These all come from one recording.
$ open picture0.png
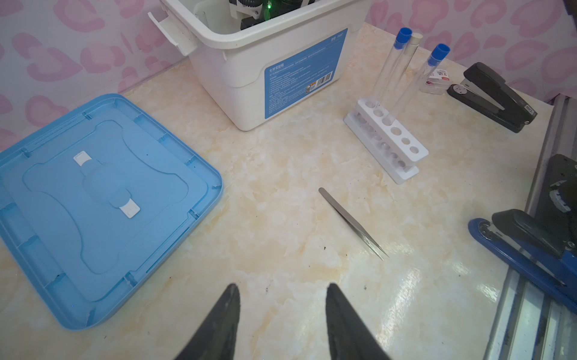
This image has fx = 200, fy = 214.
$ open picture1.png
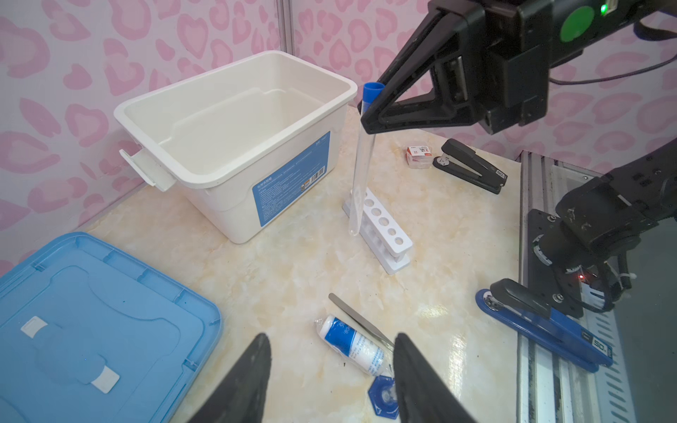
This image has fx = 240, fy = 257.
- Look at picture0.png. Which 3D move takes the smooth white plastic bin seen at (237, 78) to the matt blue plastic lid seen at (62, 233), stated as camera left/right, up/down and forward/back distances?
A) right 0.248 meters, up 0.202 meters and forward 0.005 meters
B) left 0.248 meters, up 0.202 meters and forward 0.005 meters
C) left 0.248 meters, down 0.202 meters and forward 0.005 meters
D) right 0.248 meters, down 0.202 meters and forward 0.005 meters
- C
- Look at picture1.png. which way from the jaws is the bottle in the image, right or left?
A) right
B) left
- A
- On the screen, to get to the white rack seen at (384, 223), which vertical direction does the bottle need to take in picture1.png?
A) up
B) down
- A
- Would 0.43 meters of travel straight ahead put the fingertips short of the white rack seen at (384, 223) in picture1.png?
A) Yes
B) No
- B
